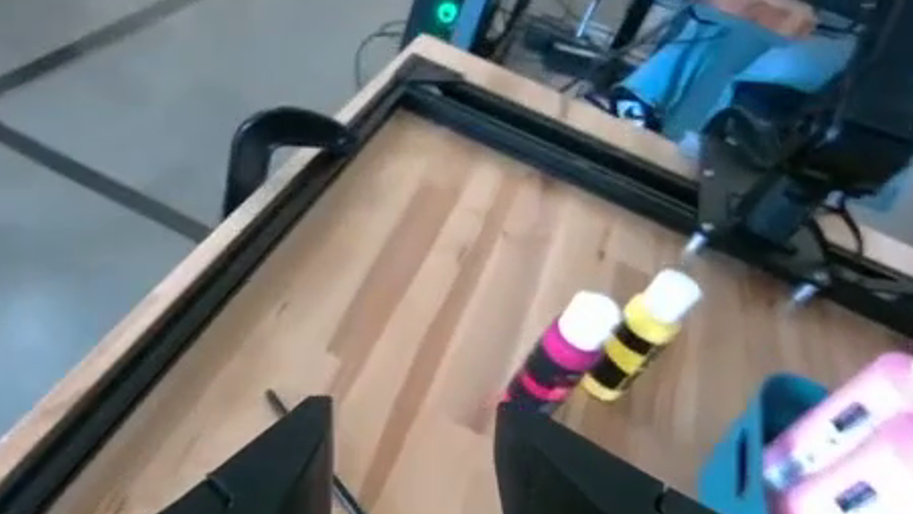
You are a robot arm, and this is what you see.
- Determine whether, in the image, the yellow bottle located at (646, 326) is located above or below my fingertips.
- above
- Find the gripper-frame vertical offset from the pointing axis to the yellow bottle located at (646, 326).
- down: 0.082 m
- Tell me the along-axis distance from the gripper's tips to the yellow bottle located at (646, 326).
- 0.283 m
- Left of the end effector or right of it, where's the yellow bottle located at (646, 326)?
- right
